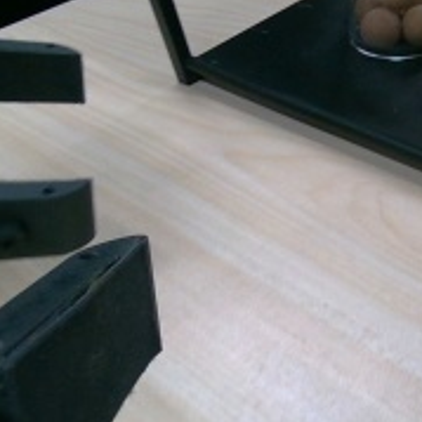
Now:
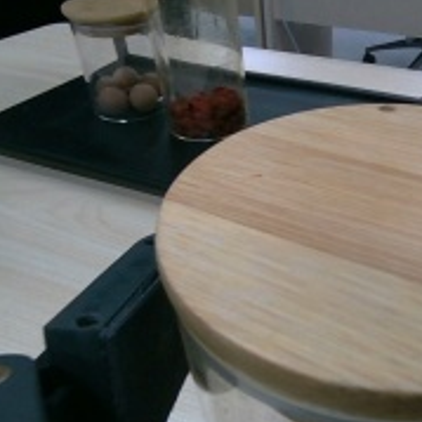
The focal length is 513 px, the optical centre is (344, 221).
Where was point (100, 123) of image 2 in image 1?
[360, 60]
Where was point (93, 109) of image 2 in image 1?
[349, 37]
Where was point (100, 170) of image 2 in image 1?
[378, 140]
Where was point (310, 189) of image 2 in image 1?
out of view
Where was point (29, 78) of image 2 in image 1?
out of view
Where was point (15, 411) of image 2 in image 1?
on the gripper
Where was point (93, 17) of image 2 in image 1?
out of view
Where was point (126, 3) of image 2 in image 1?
out of view
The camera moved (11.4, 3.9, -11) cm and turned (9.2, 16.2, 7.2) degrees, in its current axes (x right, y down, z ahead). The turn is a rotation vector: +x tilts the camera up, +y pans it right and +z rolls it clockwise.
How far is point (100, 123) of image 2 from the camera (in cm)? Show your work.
Match in image 1: (360, 60)
Lens distortion: small
Corrected for the turn = (360, 60) rotated by (-9.2, -16.2, -7.2) degrees = (199, 151)
Disparity in x = 199 - 100 = 99 px
Pixels from centre = 199 - 344 = -145 px
Depth = (focal length * move right - pixels from centre * move ahead) / disparity = (513 * 11.4 - (-145) * (-11)) / 99 = (5848.2 - 1595) / 99 = 4253.2 / 99 = 43.0 cm
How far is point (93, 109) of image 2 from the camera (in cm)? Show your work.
Match in image 1: (349, 37)
Lens distortion: small
Corrected for the turn = (349, 37) rotated by (-9.2, -16.2, -7.2) degrees = (185, 130)
Disparity in x = 185 - 93 = 92 px
Pixels from centre = 185 - 344 = -159 px
Depth = (focal length * move right - pixels from centre * move ahead) / disparity = (513 * 11.4 - (-159) * (-11)) / 92 = (5848.2 - 1749) / 92 = 4099.2 / 92 = 44.6 cm
